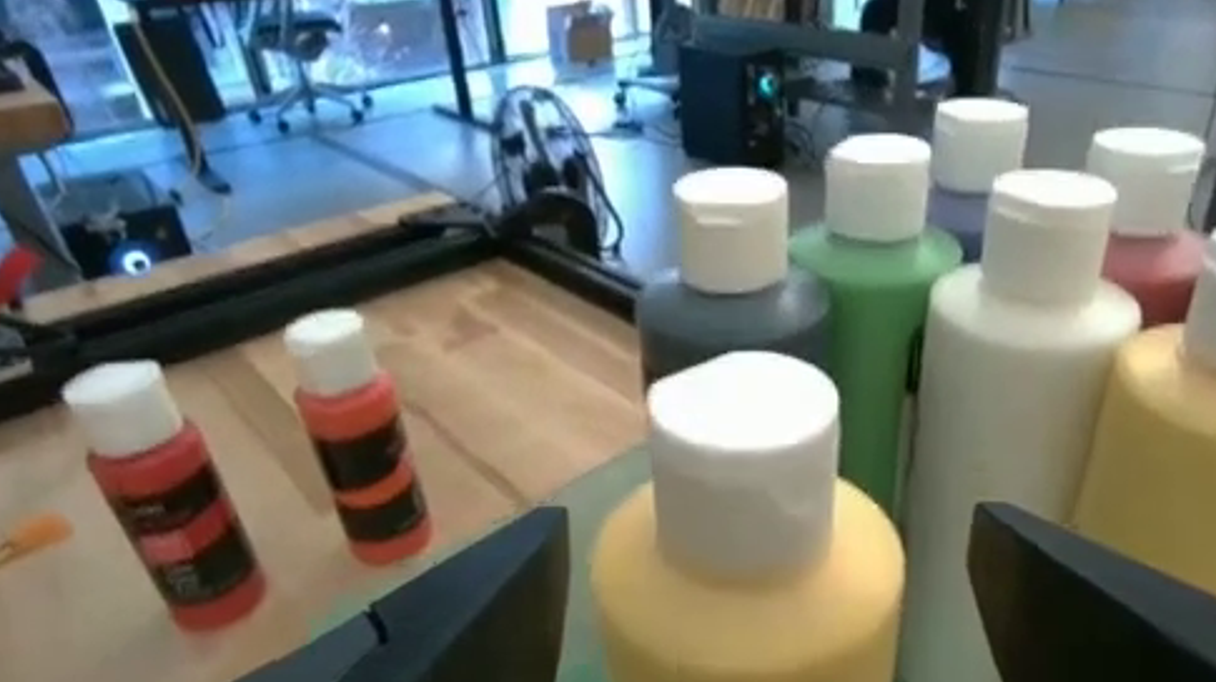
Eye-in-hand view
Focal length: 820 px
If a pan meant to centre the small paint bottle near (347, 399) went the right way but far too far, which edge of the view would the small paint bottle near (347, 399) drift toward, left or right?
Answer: right
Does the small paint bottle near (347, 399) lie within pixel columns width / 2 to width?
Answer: no
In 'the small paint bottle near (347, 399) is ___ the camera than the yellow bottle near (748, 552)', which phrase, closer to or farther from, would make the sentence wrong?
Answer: closer to
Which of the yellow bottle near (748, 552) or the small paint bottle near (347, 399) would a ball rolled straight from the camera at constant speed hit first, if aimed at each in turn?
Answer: the yellow bottle
